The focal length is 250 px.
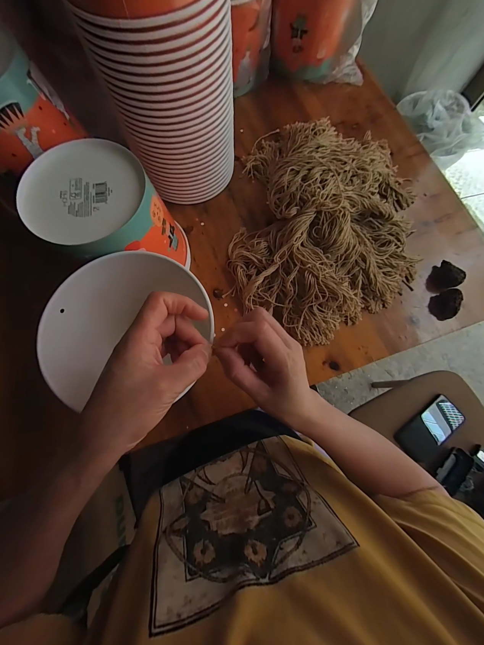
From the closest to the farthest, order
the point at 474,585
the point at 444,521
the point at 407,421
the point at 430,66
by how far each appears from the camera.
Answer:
the point at 474,585 → the point at 444,521 → the point at 407,421 → the point at 430,66

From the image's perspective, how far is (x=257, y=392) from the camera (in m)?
0.218

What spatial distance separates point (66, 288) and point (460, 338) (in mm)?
1407

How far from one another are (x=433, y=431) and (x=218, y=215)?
706mm

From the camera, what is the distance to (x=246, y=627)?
6.46 inches

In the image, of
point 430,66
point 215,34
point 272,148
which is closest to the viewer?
point 215,34

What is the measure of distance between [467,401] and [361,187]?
0.627 meters

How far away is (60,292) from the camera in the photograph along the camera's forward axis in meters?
0.246

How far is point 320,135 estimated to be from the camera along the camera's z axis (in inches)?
15.08

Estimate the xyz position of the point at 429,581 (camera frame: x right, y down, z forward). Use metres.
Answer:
(0.138, 0.190, 0.181)

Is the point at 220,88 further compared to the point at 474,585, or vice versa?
the point at 220,88

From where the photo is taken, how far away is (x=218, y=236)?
408 millimetres

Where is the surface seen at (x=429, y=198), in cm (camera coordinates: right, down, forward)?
(33.2, -21.8, 43.4)

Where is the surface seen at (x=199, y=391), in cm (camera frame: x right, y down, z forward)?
(-6.1, 9.8, 35.2)

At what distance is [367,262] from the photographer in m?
0.350

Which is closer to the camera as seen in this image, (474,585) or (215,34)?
(474,585)

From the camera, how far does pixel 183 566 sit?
20.7 centimetres

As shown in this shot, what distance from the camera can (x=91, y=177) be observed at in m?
0.265

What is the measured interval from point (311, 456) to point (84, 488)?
24.5 cm

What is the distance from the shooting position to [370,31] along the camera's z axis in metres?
0.743

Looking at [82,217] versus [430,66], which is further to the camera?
[430,66]

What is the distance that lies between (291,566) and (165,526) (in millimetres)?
135

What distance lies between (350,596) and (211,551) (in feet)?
0.370
